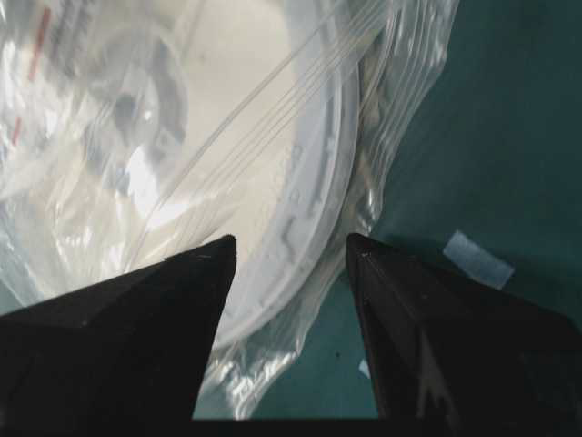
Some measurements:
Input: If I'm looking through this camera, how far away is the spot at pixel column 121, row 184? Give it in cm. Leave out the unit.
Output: 21.9
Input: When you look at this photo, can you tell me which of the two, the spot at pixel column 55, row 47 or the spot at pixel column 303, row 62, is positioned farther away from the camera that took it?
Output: spot at pixel column 55, row 47
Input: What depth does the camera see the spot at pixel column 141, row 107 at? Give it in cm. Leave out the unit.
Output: 21.0
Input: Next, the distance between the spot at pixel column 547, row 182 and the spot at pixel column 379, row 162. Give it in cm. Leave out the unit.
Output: 4.4
